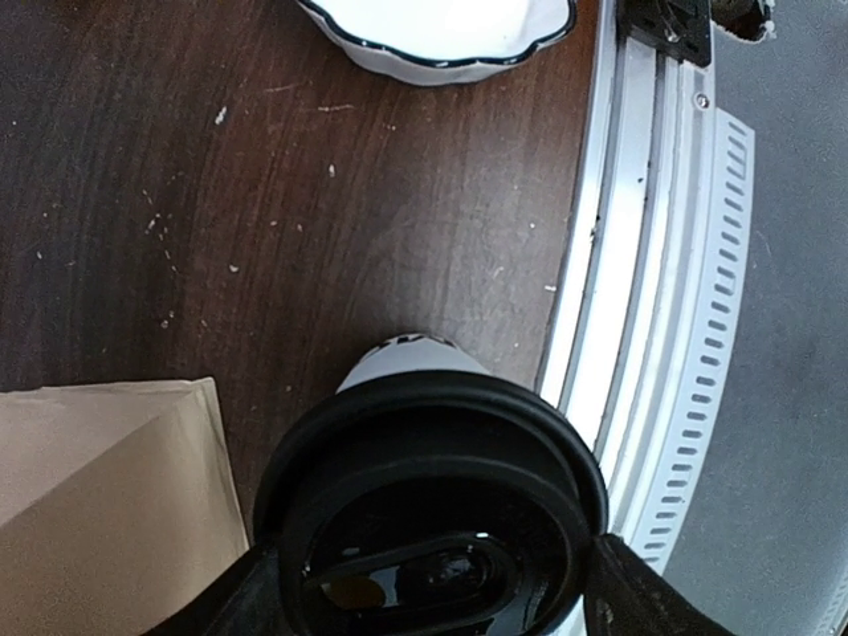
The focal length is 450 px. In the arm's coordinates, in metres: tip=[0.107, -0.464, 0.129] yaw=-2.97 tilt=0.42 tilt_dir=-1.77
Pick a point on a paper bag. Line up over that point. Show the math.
Paper bag: at (122, 524)
Going straight down, the gripper lands at: (440, 562)
Offset right in the image ≈ -0.083 m
Offset up in the image ≈ 0.002 m
Image right, in the arm's axes = (cos(yaw), sin(yaw)) = (cos(-2.97), sin(-2.97)) = (-0.985, -0.171)
Image up, in the arm's axes = (-sin(yaw), cos(yaw)) = (0.171, -0.985)
Move = offset right × image right + offset up × image up = -0.083 × (-0.985, -0.171) + 0.002 × (0.171, -0.985) = (0.082, 0.012) m
Target = tip + move = (0.107, -0.464) + (0.082, 0.012) = (0.189, -0.452) m
Length of the move = √(0.082² + 0.012²) = 0.083 m
Lined up before moving (within 0.02 m)? 0.083 ≥ 0.02, so no
